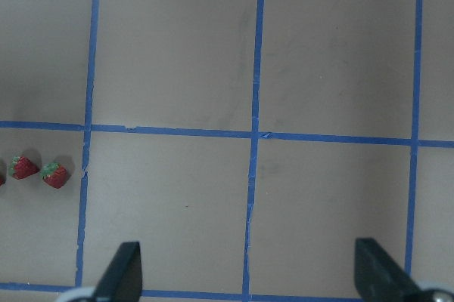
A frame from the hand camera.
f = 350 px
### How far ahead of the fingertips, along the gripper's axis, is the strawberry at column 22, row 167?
31.6 cm

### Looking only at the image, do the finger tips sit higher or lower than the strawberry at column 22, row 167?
lower

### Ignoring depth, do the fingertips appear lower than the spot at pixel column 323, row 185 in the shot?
yes

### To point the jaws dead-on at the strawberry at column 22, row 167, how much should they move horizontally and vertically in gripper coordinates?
28.6 cm left and 3.9 cm down

